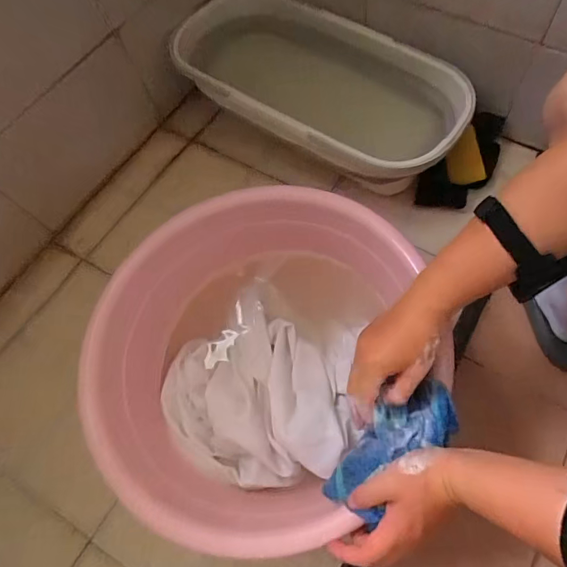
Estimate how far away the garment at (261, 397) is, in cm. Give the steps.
Edges: (260, 279), (260, 490)
Real span ≈ 28.0 cm
Span in pixels = 490 - 279 = 211 px
Focal length ≈ 420 px
Distance = focal length · real span / span in pixels = 420 · 28.0 / 211 = 55.7 cm
